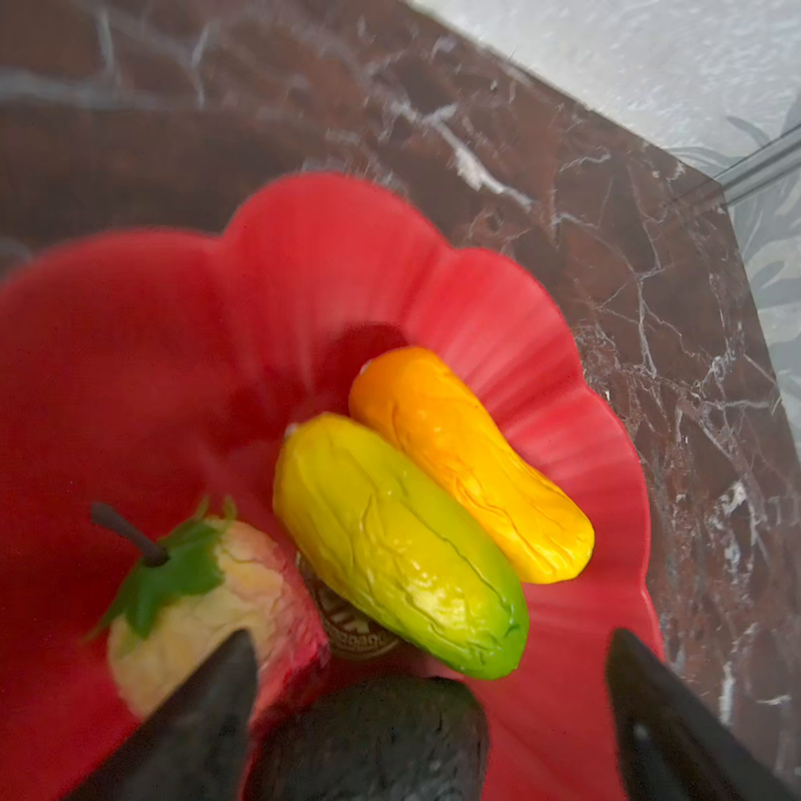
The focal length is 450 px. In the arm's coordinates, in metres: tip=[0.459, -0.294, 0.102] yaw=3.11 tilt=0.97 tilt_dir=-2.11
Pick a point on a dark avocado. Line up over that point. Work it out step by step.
Dark avocado: pixel (390, 741)
Where the gripper would land: (326, 632)
Gap right in the image: about 0.018 m
Gap up in the image: about -0.026 m
Image right, in the arm's axes = (cos(yaw), sin(yaw)) = (cos(3.11), sin(3.11)) = (-1.000, 0.032)
Image up, in the arm's axes = (-sin(yaw), cos(yaw)) = (-0.032, -1.000)
Move = gap right * image right + gap up * image up = 0.018 * (-1.000, 0.032) + (-0.026) * (-0.032, -1.000) = (-0.017, 0.027) m
Target = tip + move = (0.459, -0.294) + (-0.017, 0.027) = (0.442, -0.267) m
Distance to move = sqrt((-0.017)^2 + 0.027^2) = 0.032 m
Already lined up (within 0.02 m)? 0.032 >= 0.02, so no
